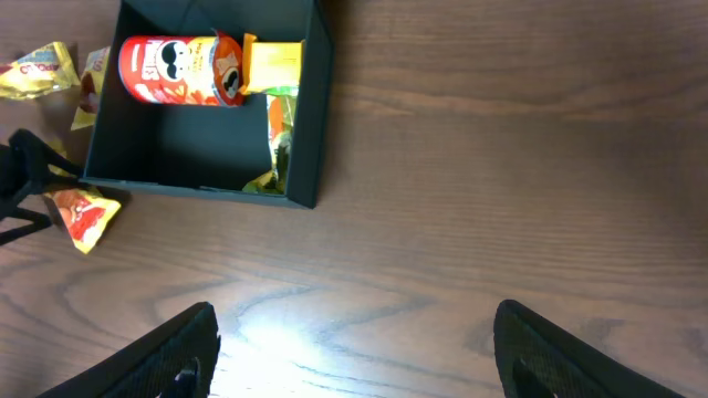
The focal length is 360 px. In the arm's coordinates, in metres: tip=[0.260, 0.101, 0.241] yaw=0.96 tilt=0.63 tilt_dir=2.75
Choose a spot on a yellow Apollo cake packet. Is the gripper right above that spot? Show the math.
Yellow Apollo cake packet: at (86, 210)
Where the gripper would land: (393, 283)
Gap right in the image ≈ -0.317 m
Gap up in the image ≈ 0.069 m
Image right, in the arm's axes = (cos(yaw), sin(yaw)) = (cos(0.96), sin(0.96)) = (0.574, 0.819)
Image up, in the arm's axes = (-sin(yaw), cos(yaw)) = (-0.819, 0.574)
Move = gap right × image right + gap up × image up = -0.317 × (0.574, 0.819) + 0.069 × (-0.819, 0.574) = (-0.238, -0.220) m
New position = tip + move = (0.260, 0.101) + (-0.238, -0.220) = (0.022, -0.119) m
Length of the move = √((-0.238)² + (-0.220)²) = 0.324 m
Lined up (within 0.02 m)? 0.324 ≥ 0.02, so no
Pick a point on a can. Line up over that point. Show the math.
Can: at (178, 70)
Where the gripper would land: (393, 283)
Gap right in the image ≈ -0.192 m
Gap up in the image ≈ 0.193 m
Image right, in the arm's axes = (cos(yaw), sin(yaw)) = (cos(0.96), sin(0.96)) = (0.574, 0.819)
Image up, in the arm's axes = (-sin(yaw), cos(yaw)) = (-0.819, 0.574)
Move = gap right × image right + gap up × image up = -0.192 × (0.574, 0.819) + 0.193 × (-0.819, 0.574) = (-0.268, -0.046) m
New position = tip + move = (0.260, 0.101) + (-0.268, -0.046) = (-0.008, 0.055) m
Length of the move = √((-0.268)² + (-0.046)²) = 0.272 m
Lined up before moving (within 0.02 m)? 0.272 ≥ 0.02, so no
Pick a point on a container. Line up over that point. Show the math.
Container: at (170, 149)
Where the gripper would land: (393, 283)
Gap right in the image ≈ -0.243 m
Gap up in the image ≈ 0.140 m
Image right, in the arm's axes = (cos(yaw), sin(yaw)) = (cos(0.96), sin(0.96)) = (0.574, 0.819)
Image up, in the arm's axes = (-sin(yaw), cos(yaw)) = (-0.819, 0.574)
Move = gap right × image right + gap up × image up = -0.243 × (0.574, 0.819) + 0.140 × (-0.819, 0.574) = (-0.254, -0.119) m
New position = tip + move = (0.260, 0.101) + (-0.254, -0.119) = (0.006, -0.018) m
Length of the move = √((-0.254)² + (-0.119)²) = 0.280 m
Lined up before moving (within 0.02 m)? 0.280 ≥ 0.02, so no
